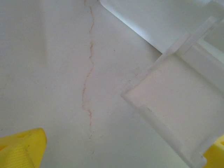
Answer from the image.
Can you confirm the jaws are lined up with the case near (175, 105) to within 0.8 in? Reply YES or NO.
NO.

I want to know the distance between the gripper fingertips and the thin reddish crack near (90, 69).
Roughly 0.062 m.

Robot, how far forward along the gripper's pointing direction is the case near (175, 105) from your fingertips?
Roughly 0.022 m.

